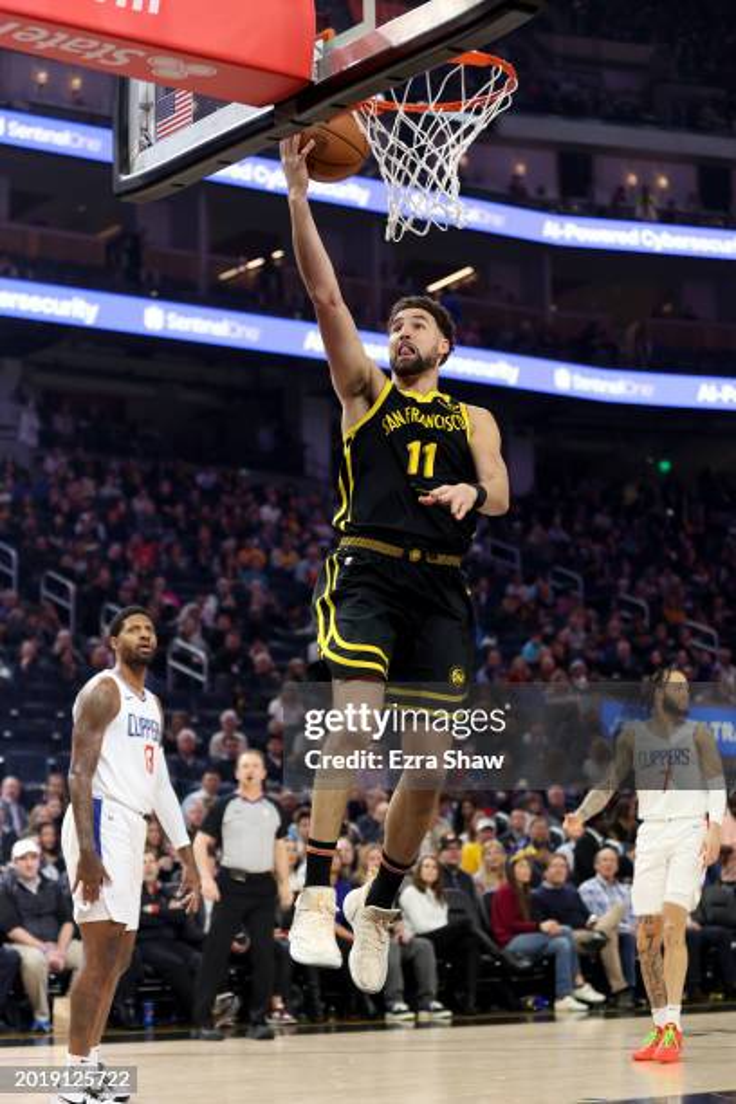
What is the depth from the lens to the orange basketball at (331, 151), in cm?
663.3
